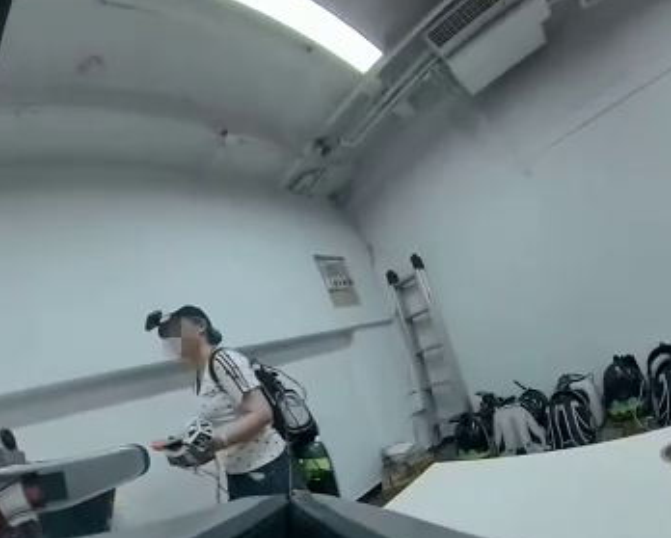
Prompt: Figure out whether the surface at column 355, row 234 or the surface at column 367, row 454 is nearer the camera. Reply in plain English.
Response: The closer one is the surface at column 367, row 454.

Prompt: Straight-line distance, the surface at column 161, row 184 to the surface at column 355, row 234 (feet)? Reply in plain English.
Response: Estimated: 6.9 feet.

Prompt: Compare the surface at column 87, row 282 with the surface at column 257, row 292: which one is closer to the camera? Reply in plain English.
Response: Closer: the surface at column 87, row 282

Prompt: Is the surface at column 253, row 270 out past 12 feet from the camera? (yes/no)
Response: no

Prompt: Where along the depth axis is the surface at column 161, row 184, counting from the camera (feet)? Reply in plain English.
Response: Somewhere near 6.8 feet.

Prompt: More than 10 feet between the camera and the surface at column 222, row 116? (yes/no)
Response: no

